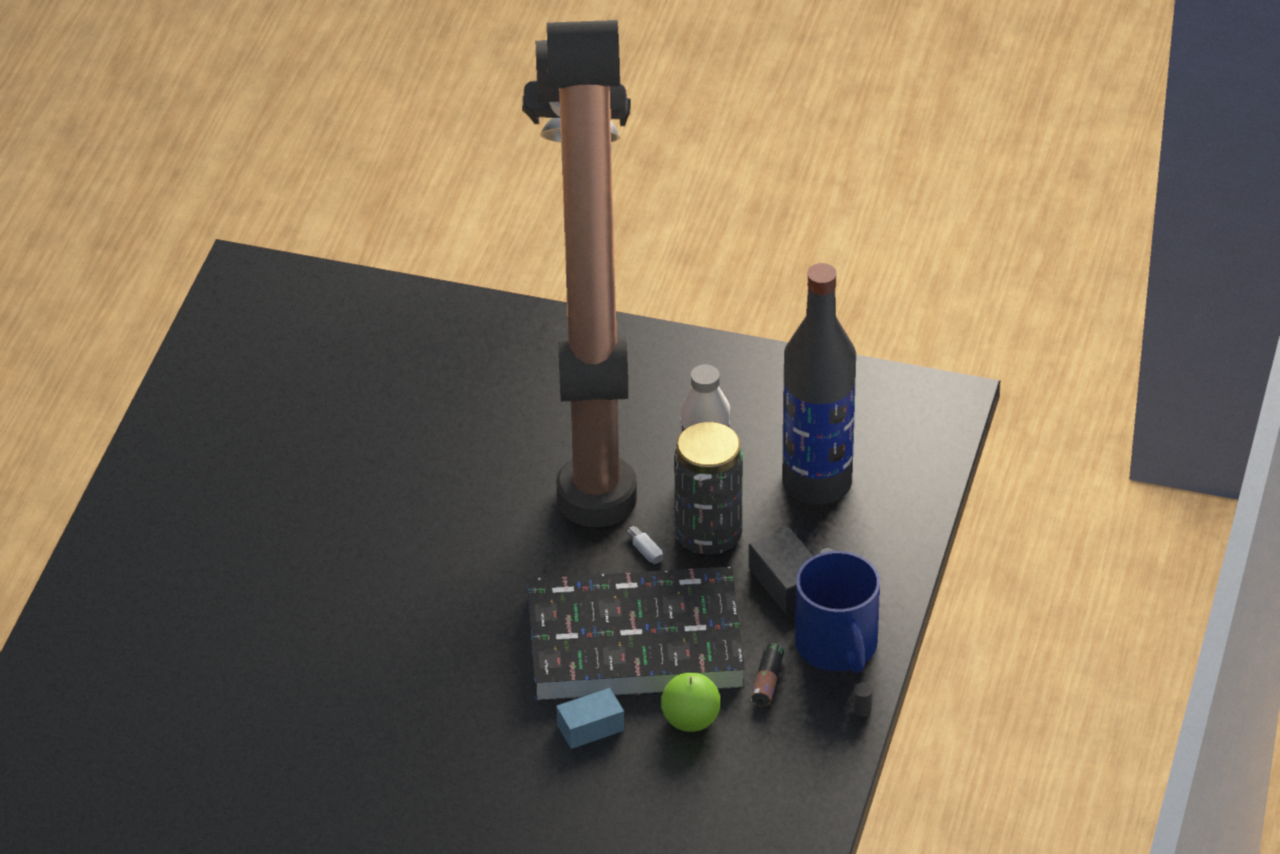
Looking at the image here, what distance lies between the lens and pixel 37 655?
4.44 m

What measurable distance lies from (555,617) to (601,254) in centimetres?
38.3

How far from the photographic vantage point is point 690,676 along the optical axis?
4.32 meters

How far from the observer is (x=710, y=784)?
4.30 metres

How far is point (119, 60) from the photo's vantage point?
21.082 ft

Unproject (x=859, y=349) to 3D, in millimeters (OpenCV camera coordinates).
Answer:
(305, -108, 5954)

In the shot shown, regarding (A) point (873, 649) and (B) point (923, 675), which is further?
(B) point (923, 675)

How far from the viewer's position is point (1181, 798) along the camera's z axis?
11.865 feet

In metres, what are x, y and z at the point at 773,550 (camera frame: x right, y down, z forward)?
(0.140, 0.129, 4.480)

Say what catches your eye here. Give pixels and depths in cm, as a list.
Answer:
- book [633, 631]: 441.4 cm
- block [779, 565]: 446.4 cm

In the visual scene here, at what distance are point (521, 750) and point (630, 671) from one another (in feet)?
0.46

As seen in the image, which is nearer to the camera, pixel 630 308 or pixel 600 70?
pixel 600 70

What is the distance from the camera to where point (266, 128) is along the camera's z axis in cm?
630.9

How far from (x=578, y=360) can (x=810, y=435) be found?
0.887 feet

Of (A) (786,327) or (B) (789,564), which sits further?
(A) (786,327)

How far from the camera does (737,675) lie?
14.377 ft

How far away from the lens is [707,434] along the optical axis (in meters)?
4.47

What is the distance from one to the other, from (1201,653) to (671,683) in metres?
0.76
